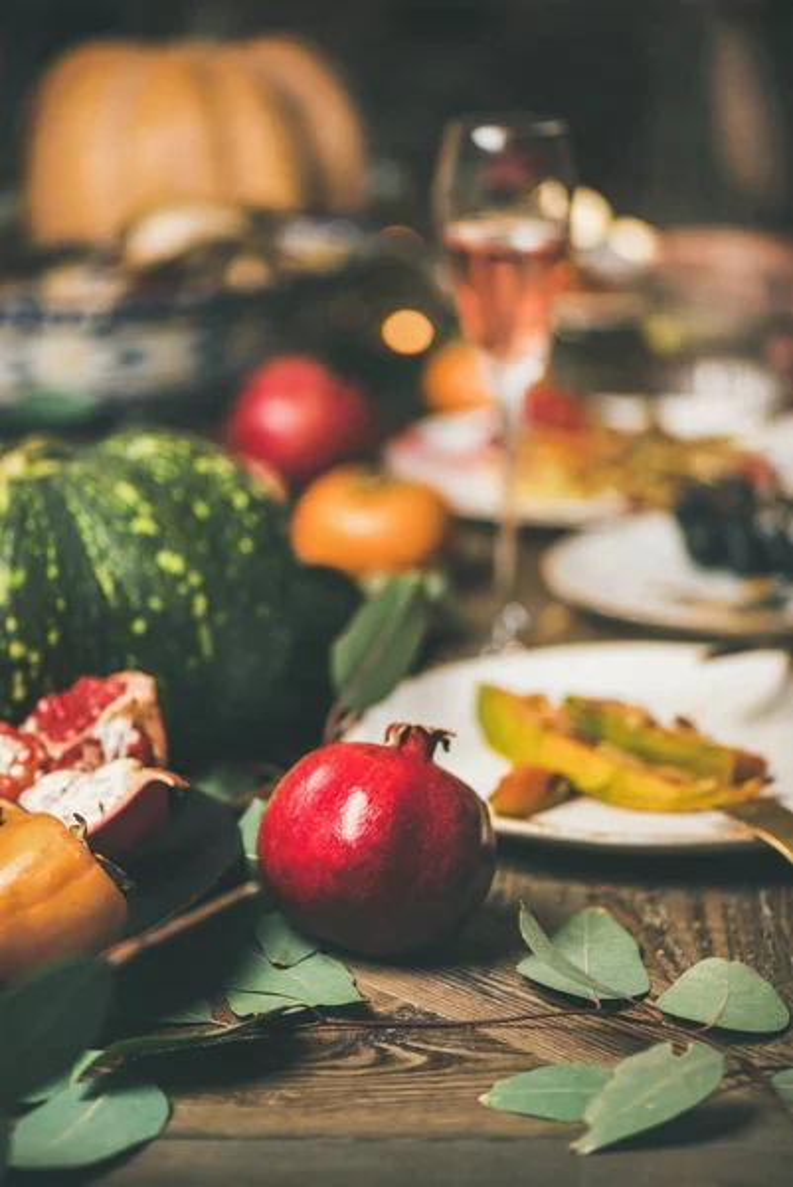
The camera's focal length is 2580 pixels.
[INFO] the red pomegranate at <376, 845> est. width: 7.9 centimetres
[INFO] the glass of rose wine span: 24.0 centimetres
[INFO] the orange pumpkin vs the red pomegranate at <376, 845> closest: The red pomegranate
